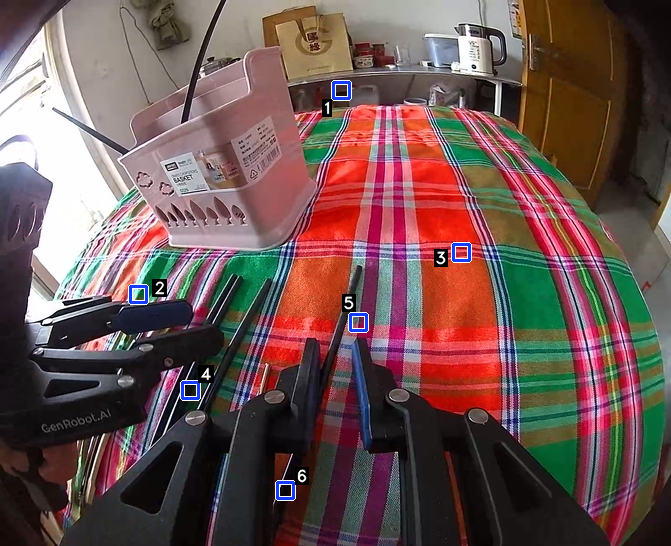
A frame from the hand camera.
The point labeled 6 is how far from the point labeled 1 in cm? 150.5
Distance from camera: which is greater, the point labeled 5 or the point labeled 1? point labeled 1
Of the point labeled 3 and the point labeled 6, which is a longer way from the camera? point labeled 3
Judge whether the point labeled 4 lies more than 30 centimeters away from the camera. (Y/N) N.
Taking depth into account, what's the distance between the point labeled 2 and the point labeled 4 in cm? 12.5
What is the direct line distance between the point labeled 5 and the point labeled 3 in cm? 8.0
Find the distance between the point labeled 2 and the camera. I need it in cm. 19.0
